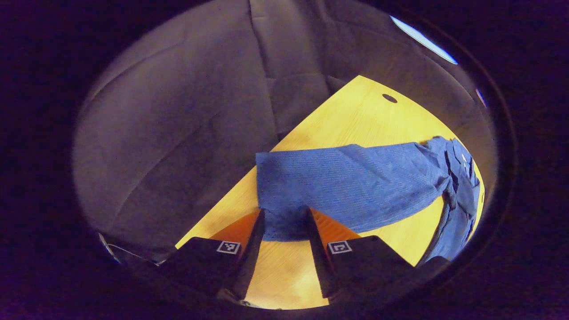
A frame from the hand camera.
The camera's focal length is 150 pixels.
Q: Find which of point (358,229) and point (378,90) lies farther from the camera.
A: Point (378,90) is further.
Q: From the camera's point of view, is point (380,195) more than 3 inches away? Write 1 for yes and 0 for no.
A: 1
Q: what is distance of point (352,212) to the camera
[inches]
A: Estimated at 6.0 inches.
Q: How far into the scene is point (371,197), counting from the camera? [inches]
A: Roughly 6.4 inches.
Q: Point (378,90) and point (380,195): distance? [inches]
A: I'd say 14.9 inches.
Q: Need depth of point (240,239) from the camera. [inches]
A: About 3.4 inches.
